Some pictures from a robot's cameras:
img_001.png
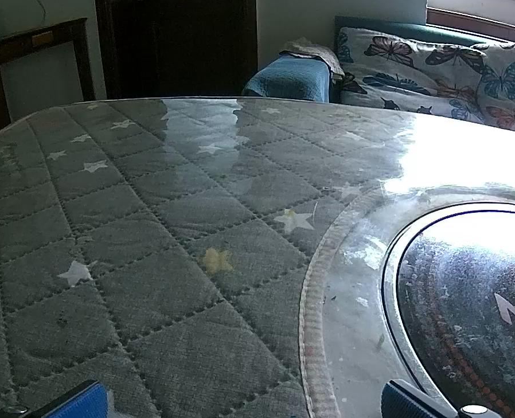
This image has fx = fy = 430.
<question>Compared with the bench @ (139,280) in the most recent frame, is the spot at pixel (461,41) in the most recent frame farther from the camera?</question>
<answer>Yep.</answer>
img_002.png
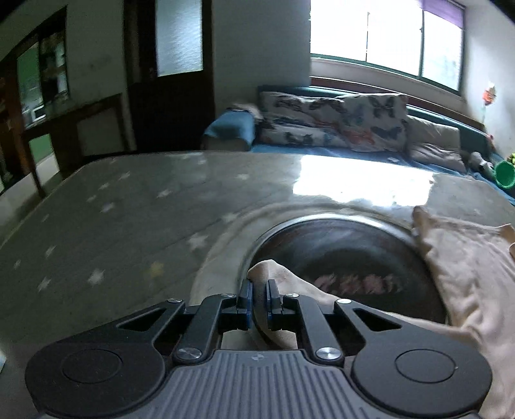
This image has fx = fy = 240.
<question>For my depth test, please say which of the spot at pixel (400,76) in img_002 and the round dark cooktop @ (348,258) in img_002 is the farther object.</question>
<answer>The spot at pixel (400,76) in img_002.</answer>
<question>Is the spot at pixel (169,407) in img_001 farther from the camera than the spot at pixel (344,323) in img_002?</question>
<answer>Yep.</answer>
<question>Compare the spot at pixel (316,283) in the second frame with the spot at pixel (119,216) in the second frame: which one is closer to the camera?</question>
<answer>The spot at pixel (316,283) in the second frame.</answer>
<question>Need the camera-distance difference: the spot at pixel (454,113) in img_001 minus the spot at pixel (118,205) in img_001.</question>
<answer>1.17 m.</answer>
